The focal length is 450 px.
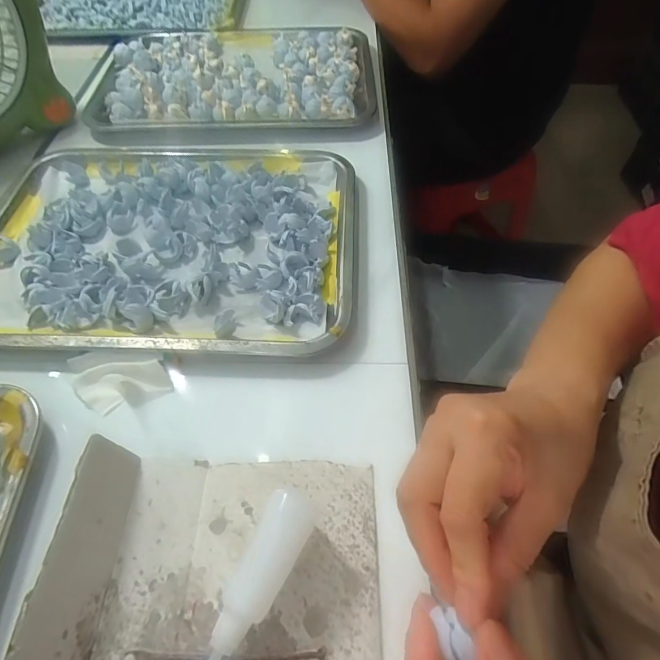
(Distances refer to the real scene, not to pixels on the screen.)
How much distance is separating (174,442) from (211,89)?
0.439m

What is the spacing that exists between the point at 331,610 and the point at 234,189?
36.8 centimetres

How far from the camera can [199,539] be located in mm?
279

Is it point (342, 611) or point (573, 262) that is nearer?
point (342, 611)

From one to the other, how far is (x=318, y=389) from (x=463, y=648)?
0.625 ft

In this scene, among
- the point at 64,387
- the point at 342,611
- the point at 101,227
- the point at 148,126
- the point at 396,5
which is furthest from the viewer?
the point at 396,5

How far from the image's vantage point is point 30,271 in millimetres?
388

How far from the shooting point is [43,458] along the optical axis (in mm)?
309

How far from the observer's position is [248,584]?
0.235 metres

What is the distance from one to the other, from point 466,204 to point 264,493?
95.8 centimetres

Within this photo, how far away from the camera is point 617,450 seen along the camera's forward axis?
0.772ft

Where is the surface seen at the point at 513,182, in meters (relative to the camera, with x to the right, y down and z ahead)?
(0.416, -0.335, 1.033)

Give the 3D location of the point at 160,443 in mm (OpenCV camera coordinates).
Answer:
(-121, 81, 324)

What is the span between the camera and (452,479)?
0.636 feet

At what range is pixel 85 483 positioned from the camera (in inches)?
10.14

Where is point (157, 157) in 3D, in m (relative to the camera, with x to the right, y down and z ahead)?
(-0.185, -0.185, 0.488)

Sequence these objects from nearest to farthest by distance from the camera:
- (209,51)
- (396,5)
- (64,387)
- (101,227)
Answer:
(64,387), (101,227), (209,51), (396,5)

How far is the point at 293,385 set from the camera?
345 millimetres

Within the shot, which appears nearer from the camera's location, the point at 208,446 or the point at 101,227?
the point at 208,446

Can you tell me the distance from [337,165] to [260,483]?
0.330 m

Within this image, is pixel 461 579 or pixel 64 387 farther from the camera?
pixel 64 387

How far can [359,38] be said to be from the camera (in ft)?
2.121

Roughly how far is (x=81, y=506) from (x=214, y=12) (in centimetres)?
76.7
